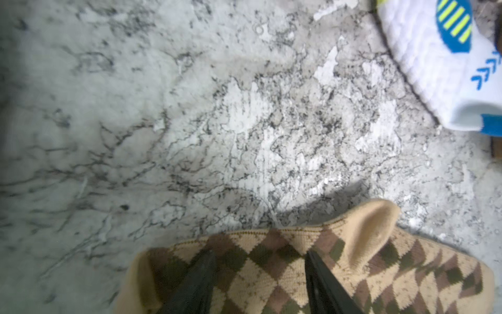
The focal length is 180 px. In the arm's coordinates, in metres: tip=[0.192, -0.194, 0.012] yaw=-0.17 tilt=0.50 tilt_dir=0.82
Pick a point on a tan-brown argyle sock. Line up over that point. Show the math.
Tan-brown argyle sock: at (272, 272)
Where the gripper would land: (256, 259)
Gap right in the image ≈ 0.008 m
Gap up in the image ≈ -0.008 m
Image right, in the arm's axes = (cos(yaw), sin(yaw)) = (cos(-0.17), sin(-0.17)) = (0.986, -0.169)
Image up, in the arm's axes = (-sin(yaw), cos(yaw)) = (0.169, 0.986)
Move = gap right × image right + gap up × image up = 0.008 × (0.986, -0.169) + (-0.008) × (0.169, 0.986) = (0.007, -0.009) m
New position = tip + move = (0.192, -0.194) + (0.007, -0.009) = (0.199, -0.203) m
Distance to move = √(0.007² + (-0.009)²) = 0.011 m
Lined up before moving (within 0.02 m)? 0.011 < 0.02, so yes
